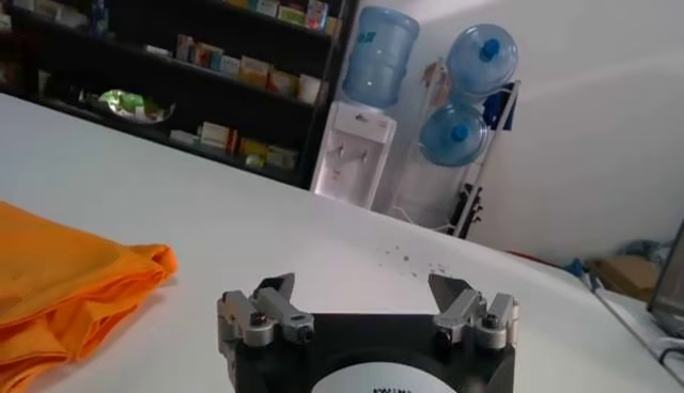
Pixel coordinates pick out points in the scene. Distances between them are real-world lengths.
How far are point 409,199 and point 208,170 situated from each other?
1.506 meters

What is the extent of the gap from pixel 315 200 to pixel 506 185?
1.580m

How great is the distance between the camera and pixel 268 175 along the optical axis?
1.729 meters

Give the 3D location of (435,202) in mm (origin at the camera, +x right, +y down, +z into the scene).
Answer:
(509, 24, 1997)

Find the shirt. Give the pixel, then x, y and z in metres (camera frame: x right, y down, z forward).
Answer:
(64, 283), at (-0.210, 0.064, 0.258)

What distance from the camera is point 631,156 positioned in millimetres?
1788

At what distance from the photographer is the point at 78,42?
6.217 feet

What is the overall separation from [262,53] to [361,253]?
5.338 ft

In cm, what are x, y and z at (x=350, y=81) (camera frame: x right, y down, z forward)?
(1.7, -52.9, 159.0)

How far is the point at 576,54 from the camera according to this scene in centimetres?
166.7

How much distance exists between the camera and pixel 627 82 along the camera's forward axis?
5.506 feet

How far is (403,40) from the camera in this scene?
146.5cm

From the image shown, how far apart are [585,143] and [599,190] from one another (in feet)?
0.917

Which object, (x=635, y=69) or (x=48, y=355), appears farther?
(x=635, y=69)

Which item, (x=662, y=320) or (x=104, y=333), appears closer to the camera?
(x=104, y=333)

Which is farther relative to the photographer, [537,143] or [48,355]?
[537,143]

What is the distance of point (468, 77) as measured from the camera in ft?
4.589

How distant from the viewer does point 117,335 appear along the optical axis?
0.267 meters
